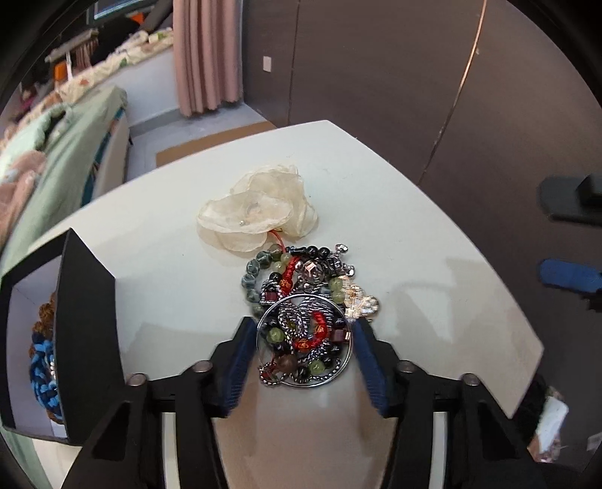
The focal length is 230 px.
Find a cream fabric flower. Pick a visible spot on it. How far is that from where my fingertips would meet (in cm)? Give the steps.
Where the fingertips would meet: at (302, 321), depth: about 13.1 cm
Cream fabric flower: at (268, 199), depth: about 15.1 cm
Forward = object depth - fingertip depth = 15.1 - 13.1 = 2.0 cm
Right of the fingertips: about -2.3 cm
Down from the fingertips: about -7.6 cm
Distance = sqrt(forward^2 + right^2 + down^2) = sqrt(2.0^2 + (-2.3)^2 + (-7.6)^2) = 8.2 cm
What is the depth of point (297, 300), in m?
0.124
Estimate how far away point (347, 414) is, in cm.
10.1
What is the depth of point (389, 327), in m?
0.129
